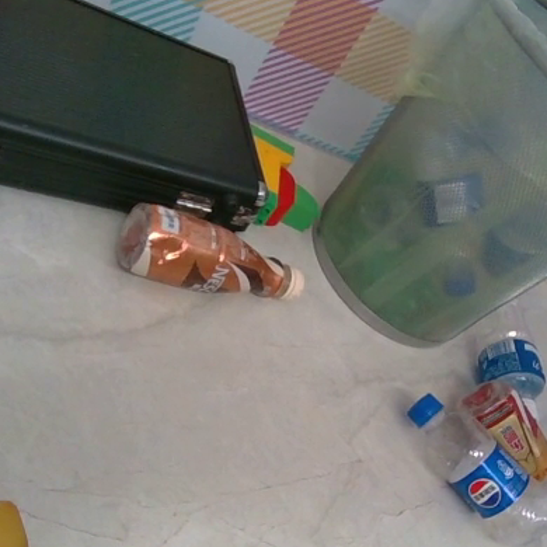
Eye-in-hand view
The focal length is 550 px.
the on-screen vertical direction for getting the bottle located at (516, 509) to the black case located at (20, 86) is up
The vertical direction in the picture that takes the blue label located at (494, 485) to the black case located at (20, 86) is up.
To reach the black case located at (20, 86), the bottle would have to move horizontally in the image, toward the left.
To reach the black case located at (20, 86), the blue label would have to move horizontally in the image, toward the left.
